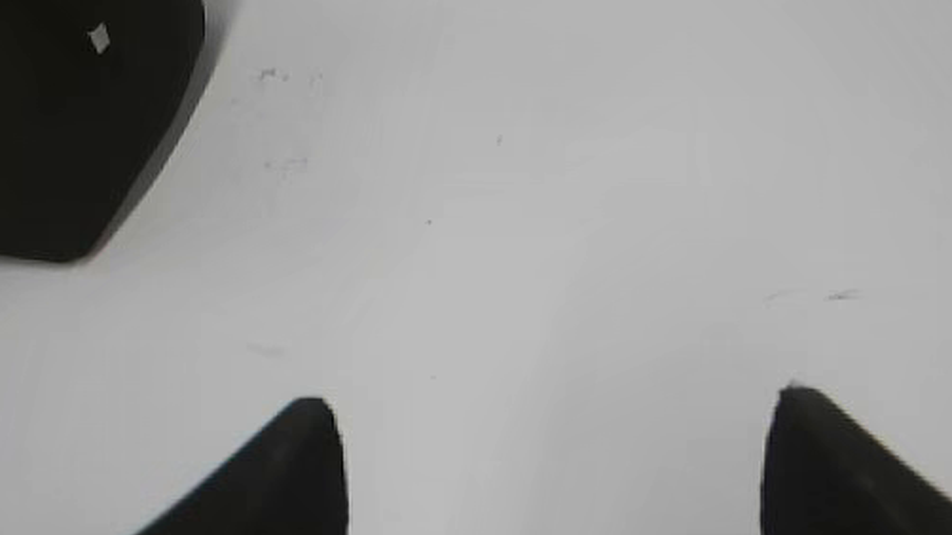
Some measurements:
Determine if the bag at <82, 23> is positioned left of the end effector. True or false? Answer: True.
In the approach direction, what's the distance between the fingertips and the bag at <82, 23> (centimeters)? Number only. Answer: 25.8
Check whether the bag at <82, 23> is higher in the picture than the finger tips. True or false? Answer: True.
